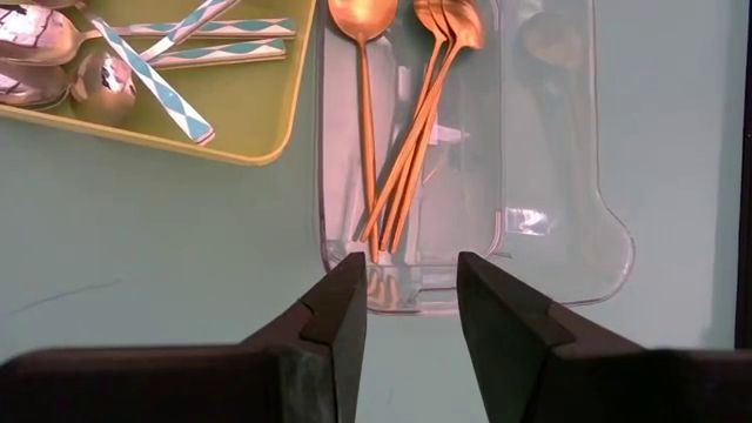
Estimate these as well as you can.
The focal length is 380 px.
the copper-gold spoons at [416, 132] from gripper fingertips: 0.184 m
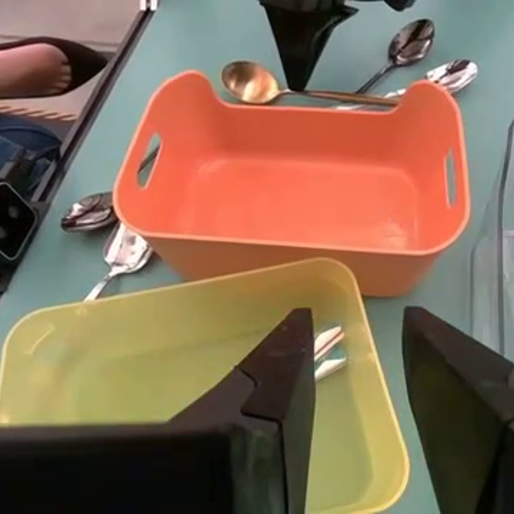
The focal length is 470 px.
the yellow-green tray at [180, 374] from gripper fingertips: 0.207 m
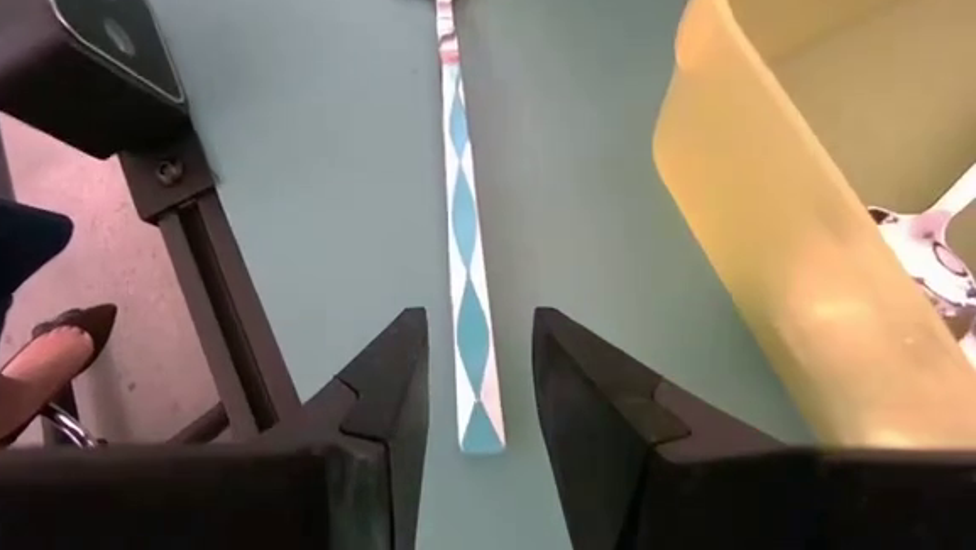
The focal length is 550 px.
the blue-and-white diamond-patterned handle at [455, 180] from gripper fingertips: 0.053 m
